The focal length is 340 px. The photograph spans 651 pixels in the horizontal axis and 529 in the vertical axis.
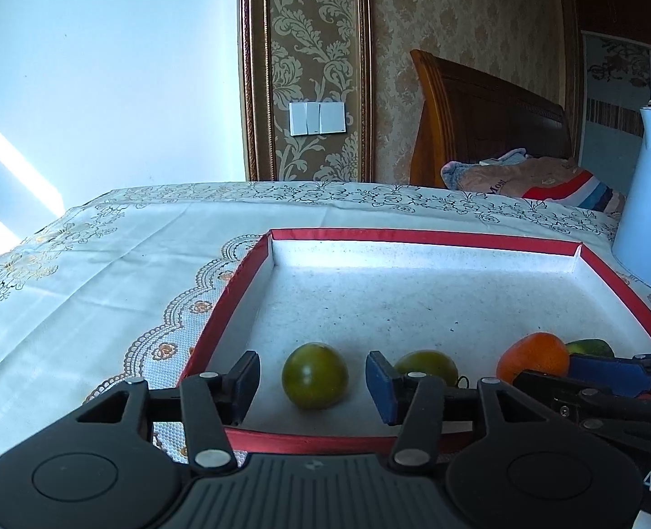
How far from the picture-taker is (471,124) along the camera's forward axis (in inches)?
45.49

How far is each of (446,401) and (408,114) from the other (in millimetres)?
1212

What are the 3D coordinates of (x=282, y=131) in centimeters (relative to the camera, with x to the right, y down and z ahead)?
(-10.8, -34.5, 82.8)

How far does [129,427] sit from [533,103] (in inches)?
85.39

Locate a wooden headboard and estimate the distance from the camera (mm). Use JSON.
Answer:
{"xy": [489, 112], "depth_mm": 1239}

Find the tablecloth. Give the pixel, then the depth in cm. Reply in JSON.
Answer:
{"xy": [90, 293], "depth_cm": 26.3}

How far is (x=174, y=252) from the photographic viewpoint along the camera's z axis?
0.34 m

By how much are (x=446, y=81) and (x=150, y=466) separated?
1314 millimetres

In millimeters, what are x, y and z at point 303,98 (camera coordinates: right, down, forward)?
(-56, -441, 822)

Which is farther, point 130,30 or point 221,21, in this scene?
point 221,21

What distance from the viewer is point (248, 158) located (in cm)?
79.7

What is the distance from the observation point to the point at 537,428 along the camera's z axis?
0.201ft

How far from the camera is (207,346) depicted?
0.17 meters

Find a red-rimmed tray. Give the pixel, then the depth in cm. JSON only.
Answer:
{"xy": [408, 236], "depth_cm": 28.9}

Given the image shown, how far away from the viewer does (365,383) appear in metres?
0.18

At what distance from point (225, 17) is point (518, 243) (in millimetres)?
803

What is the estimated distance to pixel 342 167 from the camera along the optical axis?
0.98 m

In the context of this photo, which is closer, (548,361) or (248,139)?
(548,361)

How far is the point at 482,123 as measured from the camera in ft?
3.96
